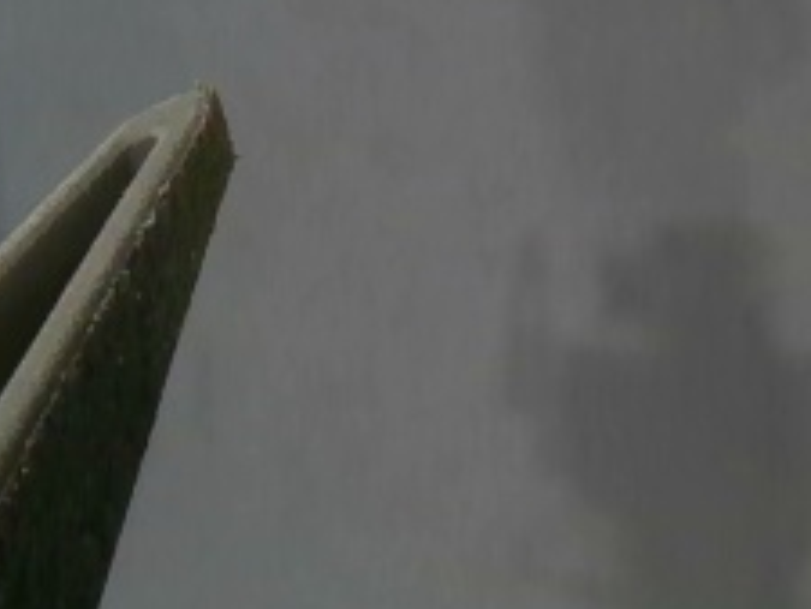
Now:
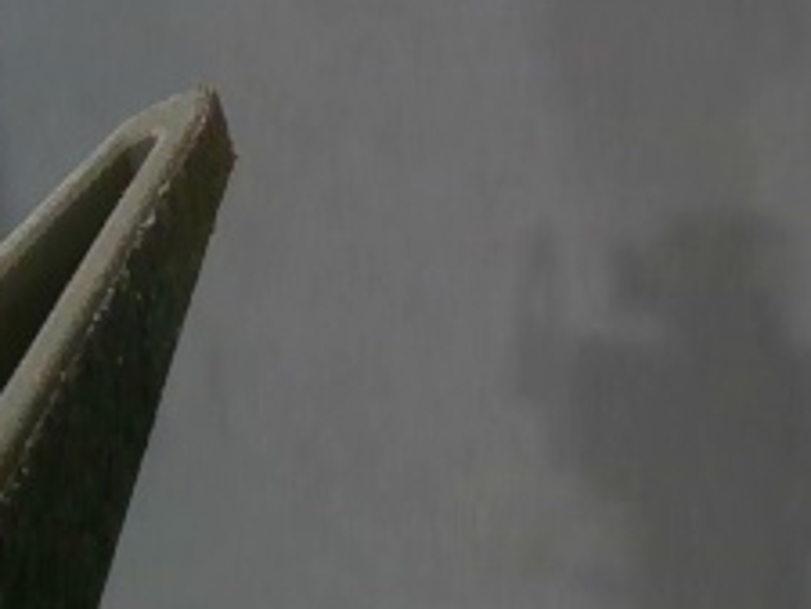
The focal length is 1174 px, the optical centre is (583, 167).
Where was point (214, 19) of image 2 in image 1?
[208, 25]
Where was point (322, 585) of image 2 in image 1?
[307, 593]
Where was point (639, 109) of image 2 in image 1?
[632, 122]
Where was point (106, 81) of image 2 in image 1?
[99, 85]
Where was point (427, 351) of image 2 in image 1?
[416, 360]
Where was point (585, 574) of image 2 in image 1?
[571, 586]
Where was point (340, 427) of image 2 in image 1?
[328, 435]
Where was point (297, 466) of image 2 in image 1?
[284, 474]
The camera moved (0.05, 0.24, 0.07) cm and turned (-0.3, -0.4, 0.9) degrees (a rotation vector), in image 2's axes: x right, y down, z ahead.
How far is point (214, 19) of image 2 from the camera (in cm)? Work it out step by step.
In image 1: (208, 25)
Lens distortion: small
With the camera's turn undone = (208, 25) rotated by (0.3, 0.4, -0.9) degrees = (215, 25)
Parallax in y = 25 − 19 = 6 px, too small to triangulate
Depth by eye ≈ 43.1 cm
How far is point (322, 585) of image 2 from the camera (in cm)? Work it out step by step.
In image 1: (307, 593)
Lens distortion: small
With the camera's turn undone = (307, 593) rotated by (0.3, 0.4, -0.9) degrees = (323, 590)
Parallax in y = 590 − 585 = 5 px, too small to triangulate
Depth by eye ≈ 42.7 cm
